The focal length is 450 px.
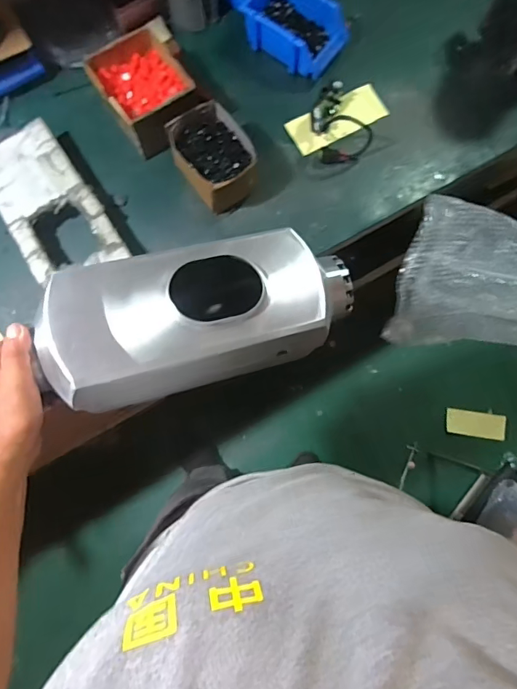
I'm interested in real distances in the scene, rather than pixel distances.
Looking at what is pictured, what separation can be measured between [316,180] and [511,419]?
106.0 centimetres

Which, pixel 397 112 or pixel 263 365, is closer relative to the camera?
pixel 263 365

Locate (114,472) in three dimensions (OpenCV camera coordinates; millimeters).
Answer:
(-444, 392, 1406)

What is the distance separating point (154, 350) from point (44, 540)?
114.9cm

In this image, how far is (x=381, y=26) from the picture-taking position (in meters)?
0.887

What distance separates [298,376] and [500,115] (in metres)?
0.898

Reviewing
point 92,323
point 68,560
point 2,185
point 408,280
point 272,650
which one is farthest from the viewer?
point 68,560

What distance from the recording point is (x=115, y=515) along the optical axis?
141.9cm

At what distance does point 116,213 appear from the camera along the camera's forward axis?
0.813 meters

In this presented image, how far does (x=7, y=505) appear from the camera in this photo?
0.415 meters

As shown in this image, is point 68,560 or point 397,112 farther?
point 68,560

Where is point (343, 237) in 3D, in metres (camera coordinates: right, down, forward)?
(0.153, -0.192, 0.804)

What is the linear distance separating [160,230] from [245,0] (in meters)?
0.468

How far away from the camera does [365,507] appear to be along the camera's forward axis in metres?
0.342

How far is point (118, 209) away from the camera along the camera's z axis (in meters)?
0.817

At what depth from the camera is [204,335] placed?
47.9 centimetres

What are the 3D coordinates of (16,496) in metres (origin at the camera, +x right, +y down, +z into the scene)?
(-0.227, 0.142, 0.430)

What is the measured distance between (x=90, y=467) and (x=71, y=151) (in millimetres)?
931

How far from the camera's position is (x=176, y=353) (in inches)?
18.60

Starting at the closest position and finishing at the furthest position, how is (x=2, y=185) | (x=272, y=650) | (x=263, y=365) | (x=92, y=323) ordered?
(x=272, y=650) → (x=92, y=323) → (x=263, y=365) → (x=2, y=185)

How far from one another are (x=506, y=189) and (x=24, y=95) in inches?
61.35

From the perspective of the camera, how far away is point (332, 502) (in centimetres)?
35.0

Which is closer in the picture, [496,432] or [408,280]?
[408,280]
